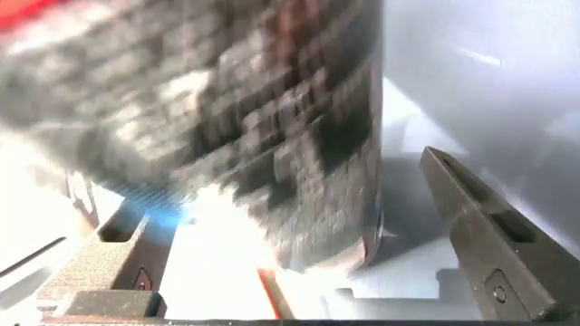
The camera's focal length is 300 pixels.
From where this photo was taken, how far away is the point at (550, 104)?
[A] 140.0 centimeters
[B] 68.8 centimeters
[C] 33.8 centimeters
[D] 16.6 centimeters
[D] 16.6 centimeters
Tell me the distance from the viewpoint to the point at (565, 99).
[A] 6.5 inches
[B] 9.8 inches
[A] 6.5 inches
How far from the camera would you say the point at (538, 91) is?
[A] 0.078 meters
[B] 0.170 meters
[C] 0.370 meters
[B] 0.170 meters
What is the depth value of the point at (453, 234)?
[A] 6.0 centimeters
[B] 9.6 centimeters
[B] 9.6 centimeters
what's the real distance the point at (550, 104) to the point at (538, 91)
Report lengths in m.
0.010 meters
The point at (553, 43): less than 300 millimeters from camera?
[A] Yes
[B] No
[A] Yes
